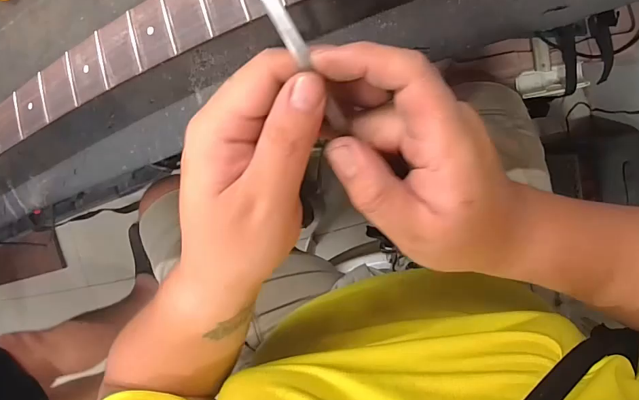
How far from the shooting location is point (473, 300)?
361 millimetres

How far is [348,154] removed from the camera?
0.20 metres

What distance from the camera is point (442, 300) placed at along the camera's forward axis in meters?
0.37

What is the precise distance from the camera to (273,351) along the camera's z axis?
0.36 metres

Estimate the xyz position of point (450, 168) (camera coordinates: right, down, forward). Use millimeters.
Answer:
(59, -13, 183)

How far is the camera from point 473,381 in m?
0.24

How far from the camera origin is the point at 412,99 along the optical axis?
176 millimetres

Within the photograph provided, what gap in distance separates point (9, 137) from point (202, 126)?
247 millimetres

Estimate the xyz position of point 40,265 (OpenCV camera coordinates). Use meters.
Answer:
(-0.895, 0.237, 1.122)

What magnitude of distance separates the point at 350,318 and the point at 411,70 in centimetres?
25.7

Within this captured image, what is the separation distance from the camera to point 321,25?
276 millimetres

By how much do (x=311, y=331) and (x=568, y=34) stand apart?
552 millimetres

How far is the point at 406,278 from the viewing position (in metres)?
0.40

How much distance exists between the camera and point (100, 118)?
1.055 ft

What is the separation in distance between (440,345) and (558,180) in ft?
2.43

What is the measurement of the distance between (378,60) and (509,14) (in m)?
0.15

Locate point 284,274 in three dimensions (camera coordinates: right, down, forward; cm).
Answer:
(-4.7, 10.1, 55.8)
